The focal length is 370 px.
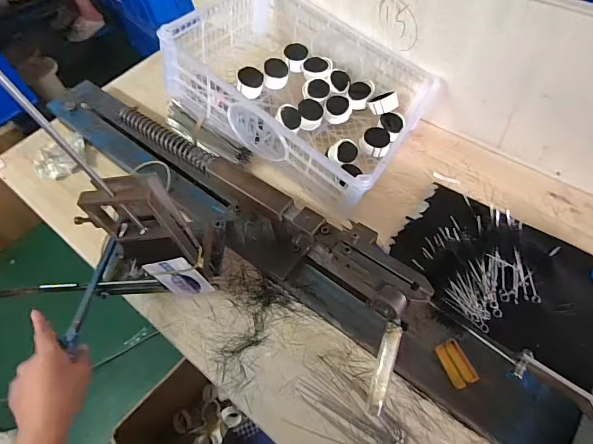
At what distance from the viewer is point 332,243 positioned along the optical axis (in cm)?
42.8

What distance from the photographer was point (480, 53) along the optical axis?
0.543 m

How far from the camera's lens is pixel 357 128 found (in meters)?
0.694

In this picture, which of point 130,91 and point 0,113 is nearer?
point 130,91

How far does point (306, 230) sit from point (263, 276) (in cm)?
17.2

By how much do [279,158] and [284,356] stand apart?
315 mm

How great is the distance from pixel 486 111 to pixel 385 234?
279mm

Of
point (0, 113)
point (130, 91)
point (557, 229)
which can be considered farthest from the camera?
point (0, 113)

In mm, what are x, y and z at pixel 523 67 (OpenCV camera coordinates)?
(328, -222, 515)

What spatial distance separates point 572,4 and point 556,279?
359 millimetres

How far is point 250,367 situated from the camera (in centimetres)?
51.1

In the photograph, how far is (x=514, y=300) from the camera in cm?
50.7

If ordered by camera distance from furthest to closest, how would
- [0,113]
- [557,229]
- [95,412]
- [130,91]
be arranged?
[0,113] → [95,412] → [130,91] → [557,229]

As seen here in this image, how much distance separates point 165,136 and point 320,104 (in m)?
0.287

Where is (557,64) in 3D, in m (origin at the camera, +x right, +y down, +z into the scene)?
(0.356, -0.215, 0.485)

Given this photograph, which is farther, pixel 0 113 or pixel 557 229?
pixel 0 113

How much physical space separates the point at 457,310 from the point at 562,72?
0.357 m

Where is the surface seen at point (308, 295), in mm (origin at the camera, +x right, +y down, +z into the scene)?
(17, 103, 516)

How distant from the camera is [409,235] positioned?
57.1 cm

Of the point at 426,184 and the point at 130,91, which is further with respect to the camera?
the point at 130,91

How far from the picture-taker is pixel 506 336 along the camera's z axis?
1.605 ft

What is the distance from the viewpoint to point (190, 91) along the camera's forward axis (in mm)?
634

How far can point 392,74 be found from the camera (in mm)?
672
